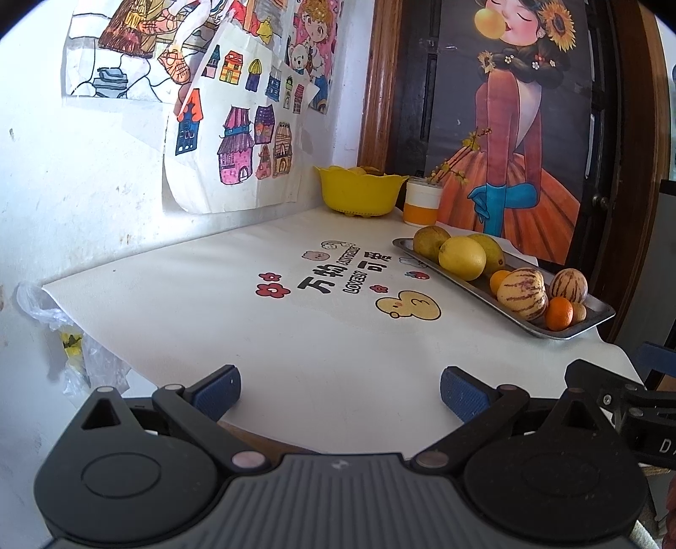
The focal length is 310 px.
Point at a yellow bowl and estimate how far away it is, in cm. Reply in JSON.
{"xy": [350, 193], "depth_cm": 61.9}
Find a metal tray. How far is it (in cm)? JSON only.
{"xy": [602, 315], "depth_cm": 26.4}
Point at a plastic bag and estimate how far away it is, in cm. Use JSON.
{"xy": [92, 366], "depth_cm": 14.3}
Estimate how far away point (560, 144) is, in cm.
77.5
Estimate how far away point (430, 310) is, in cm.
27.4
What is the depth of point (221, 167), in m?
0.359
